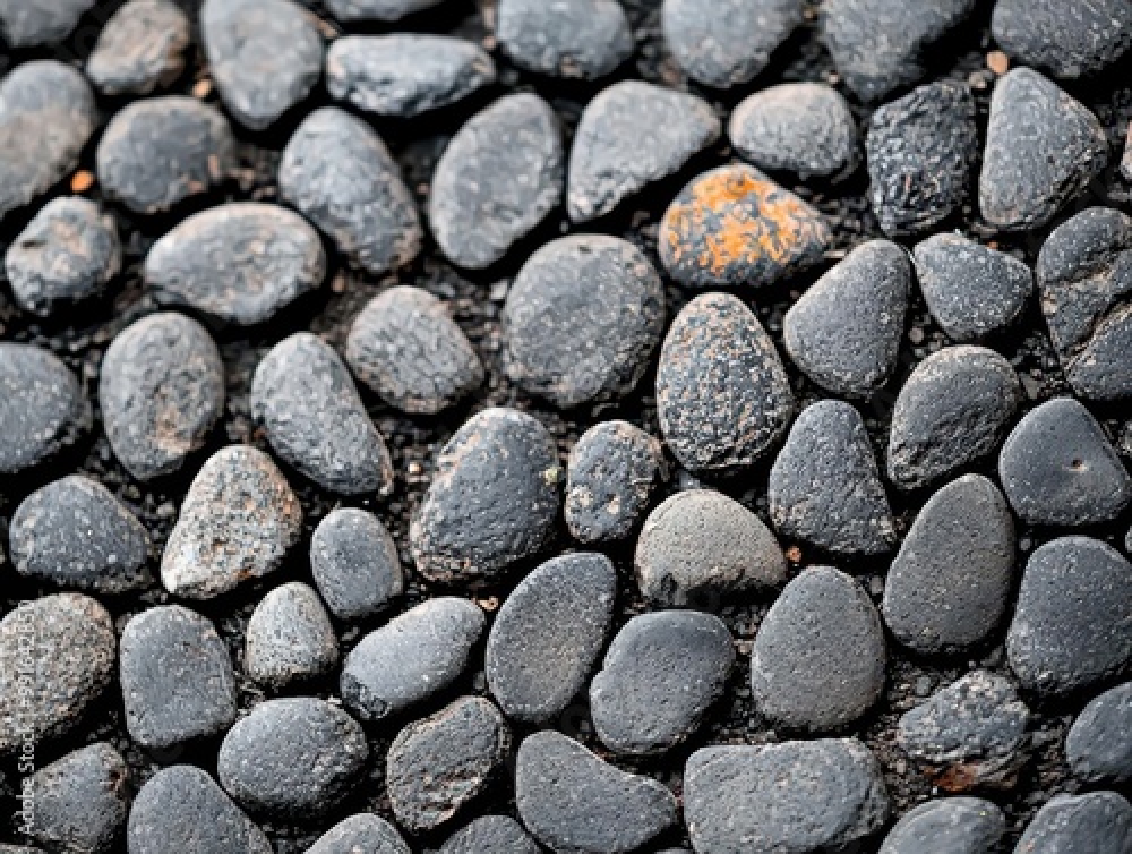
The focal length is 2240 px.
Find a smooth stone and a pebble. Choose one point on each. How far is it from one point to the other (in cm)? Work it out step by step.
Smooth stone: pixel (236, 261), depth ≈ 70.4 cm
Pebble: pixel (721, 388), depth ≈ 66.8 cm
Offset across the image ≈ 15.5 cm
Depth offset = 70.4 - 66.8 = 3.6 cm
Distance = √(offset across the image² + depth offset²) = √(15.5² + 3.6²) = 15.9 cm
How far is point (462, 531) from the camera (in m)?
0.668
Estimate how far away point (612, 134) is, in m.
0.701
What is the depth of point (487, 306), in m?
0.707
